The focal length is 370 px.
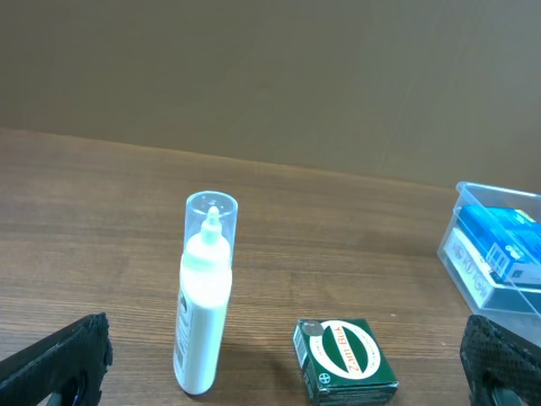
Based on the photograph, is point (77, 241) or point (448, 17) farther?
point (448, 17)

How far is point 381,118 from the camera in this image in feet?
1.958

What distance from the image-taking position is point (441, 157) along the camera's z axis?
640mm

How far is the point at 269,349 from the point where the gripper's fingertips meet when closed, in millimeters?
222

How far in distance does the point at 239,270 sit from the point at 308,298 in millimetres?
76

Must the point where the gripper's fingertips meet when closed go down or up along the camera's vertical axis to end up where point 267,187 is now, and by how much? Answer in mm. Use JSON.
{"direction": "up", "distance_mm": 57}

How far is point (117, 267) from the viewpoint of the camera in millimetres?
353

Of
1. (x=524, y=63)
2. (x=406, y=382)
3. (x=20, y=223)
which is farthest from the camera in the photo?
(x=524, y=63)

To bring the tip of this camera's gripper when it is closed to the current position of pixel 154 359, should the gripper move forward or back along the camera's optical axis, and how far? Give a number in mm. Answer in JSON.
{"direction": "forward", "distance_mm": 181}

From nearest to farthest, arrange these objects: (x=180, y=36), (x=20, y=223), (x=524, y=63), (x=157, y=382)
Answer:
(x=157, y=382)
(x=20, y=223)
(x=180, y=36)
(x=524, y=63)

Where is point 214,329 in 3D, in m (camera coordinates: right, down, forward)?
(-0.034, 0.077, 0.224)

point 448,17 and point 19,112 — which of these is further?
point 19,112

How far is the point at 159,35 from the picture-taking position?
1.701 ft

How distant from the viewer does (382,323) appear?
34.6 cm

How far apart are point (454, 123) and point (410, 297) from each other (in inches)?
14.29

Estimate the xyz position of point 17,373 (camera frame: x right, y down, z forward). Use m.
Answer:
(-0.045, 0.030, 0.067)

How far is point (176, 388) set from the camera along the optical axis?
0.260 metres

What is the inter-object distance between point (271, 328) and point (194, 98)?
383 millimetres

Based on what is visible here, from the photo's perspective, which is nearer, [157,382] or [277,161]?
[157,382]

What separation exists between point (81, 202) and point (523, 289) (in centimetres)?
49.2

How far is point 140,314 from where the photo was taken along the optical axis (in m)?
0.310

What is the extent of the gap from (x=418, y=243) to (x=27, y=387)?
48.5cm

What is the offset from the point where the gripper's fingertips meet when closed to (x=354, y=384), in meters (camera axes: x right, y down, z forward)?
(0.056, 0.094, 0.159)

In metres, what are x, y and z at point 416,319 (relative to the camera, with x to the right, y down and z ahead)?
(0.147, 0.117, 0.358)

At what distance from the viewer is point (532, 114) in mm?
605

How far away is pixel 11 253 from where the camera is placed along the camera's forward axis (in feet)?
1.137

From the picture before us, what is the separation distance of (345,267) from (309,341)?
14.5 centimetres
